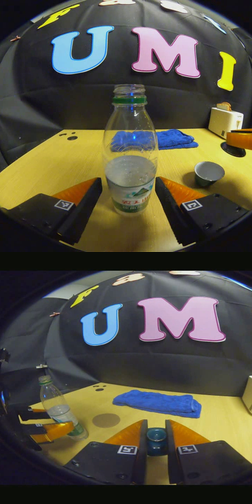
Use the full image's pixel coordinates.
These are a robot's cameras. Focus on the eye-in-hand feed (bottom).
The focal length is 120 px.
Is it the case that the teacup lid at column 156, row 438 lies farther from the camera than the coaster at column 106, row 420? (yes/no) No.
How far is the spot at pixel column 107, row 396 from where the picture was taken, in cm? 59.1
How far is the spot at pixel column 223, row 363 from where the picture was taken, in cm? 34.2
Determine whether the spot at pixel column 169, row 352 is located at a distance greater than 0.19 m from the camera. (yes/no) Yes.
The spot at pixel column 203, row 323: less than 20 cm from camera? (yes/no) No.
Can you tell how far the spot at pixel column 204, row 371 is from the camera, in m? 0.409
